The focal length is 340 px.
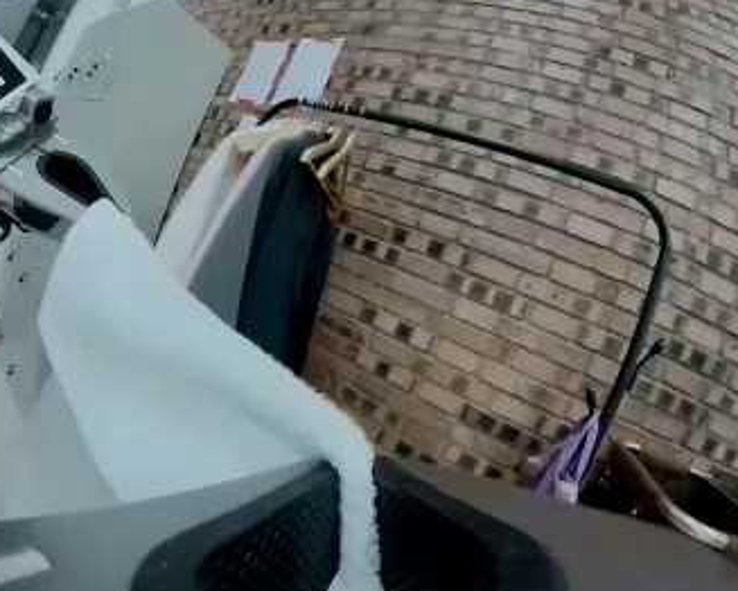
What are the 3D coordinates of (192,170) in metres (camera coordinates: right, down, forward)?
(-0.757, -0.541, 1.321)

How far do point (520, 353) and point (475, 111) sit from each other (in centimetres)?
68.1

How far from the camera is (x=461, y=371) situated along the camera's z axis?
2.857 feet

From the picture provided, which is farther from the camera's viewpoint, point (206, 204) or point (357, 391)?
point (357, 391)

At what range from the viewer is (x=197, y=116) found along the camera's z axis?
130.0 cm

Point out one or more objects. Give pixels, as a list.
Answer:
- cloth (174, 380)

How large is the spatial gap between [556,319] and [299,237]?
2.103ft

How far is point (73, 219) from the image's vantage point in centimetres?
19.5

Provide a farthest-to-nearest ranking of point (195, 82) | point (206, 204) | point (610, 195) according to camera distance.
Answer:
point (195, 82)
point (610, 195)
point (206, 204)

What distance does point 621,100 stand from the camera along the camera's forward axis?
0.73 metres

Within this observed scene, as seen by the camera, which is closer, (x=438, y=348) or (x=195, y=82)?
(x=438, y=348)

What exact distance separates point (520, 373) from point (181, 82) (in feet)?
5.32

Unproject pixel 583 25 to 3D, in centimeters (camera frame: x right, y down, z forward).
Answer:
(64.6, -80.8, 76.6)

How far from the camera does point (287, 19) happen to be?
3.894 ft

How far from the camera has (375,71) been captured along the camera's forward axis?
1.01 metres

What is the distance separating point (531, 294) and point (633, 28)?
34.84 inches

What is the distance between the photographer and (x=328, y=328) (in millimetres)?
1025

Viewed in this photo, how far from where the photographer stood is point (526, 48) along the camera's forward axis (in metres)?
0.83
